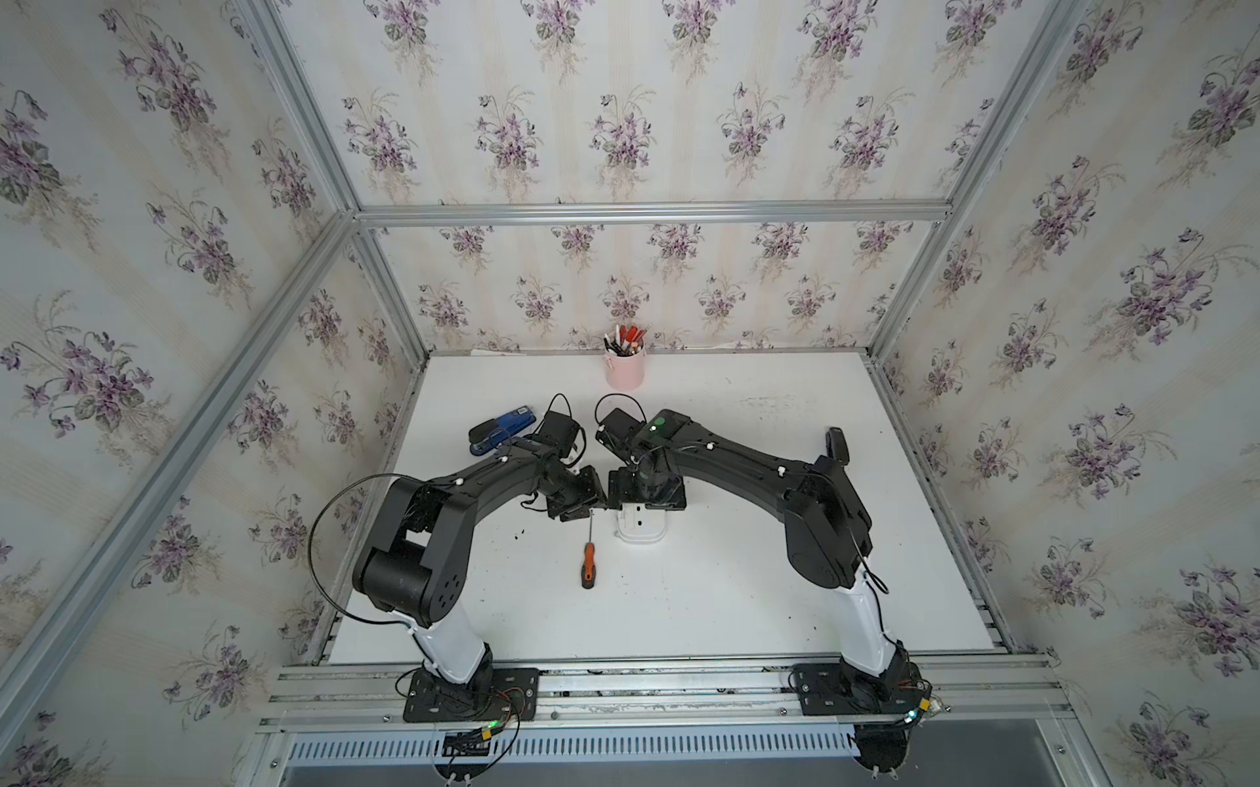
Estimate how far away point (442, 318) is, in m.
1.187
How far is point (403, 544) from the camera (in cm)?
50.2
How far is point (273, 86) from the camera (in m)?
0.762
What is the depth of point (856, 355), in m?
1.245
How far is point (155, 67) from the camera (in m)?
0.581
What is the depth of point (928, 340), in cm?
107.4
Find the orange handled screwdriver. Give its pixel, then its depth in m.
(588, 570), 0.853 m
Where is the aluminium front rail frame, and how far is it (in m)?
(986, 694), 0.761 m
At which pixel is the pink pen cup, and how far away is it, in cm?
(627, 373), 114.8 cm
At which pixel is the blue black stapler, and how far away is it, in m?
(485, 432), 1.018 m
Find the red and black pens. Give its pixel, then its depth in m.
(627, 342), 1.111 m
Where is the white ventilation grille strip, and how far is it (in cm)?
(840, 740), 71.5 cm
